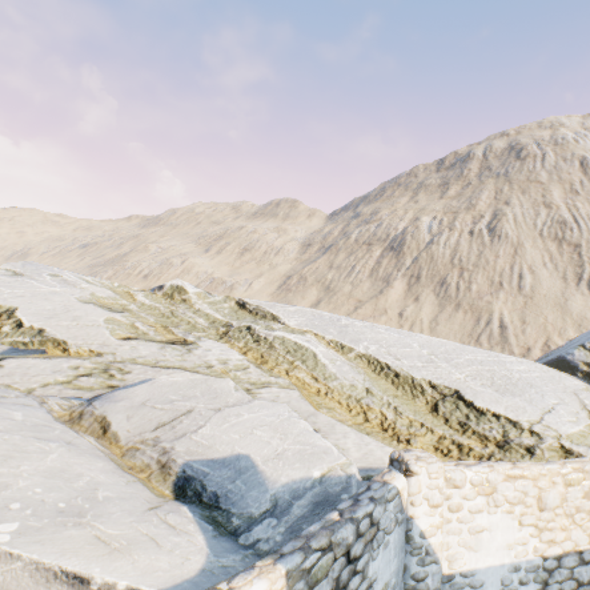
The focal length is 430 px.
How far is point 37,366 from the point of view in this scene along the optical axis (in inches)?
405

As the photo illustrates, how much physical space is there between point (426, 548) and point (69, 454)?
5.32 meters

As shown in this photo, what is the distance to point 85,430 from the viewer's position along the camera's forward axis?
7.31 metres

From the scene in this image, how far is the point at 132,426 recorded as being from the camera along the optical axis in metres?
7.29

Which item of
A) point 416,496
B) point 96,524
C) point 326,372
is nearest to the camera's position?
point 96,524

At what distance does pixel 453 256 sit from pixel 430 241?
555 cm

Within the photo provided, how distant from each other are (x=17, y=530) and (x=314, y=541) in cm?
298

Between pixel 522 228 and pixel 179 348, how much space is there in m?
54.0

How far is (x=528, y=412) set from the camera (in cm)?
1164

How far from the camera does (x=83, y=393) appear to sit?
31.6 ft

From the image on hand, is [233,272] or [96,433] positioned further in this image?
[233,272]

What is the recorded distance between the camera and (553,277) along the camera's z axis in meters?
44.9

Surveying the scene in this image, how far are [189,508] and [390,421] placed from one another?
6.80 m

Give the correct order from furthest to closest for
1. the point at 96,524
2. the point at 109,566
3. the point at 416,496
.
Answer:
the point at 416,496 > the point at 96,524 > the point at 109,566

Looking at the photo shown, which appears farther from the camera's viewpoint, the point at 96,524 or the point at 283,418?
the point at 283,418

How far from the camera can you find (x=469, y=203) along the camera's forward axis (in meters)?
63.9

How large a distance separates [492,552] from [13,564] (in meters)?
6.78

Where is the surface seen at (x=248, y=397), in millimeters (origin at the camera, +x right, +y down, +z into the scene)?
(-791, 1809, 7956)

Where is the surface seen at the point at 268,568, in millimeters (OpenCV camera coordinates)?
(-228, 2634, 4432)

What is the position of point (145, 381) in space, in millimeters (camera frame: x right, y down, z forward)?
(-2676, 1543, 8262)

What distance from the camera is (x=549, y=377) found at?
1390 cm

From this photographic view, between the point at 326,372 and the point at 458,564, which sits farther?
the point at 326,372

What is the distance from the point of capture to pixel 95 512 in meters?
5.34
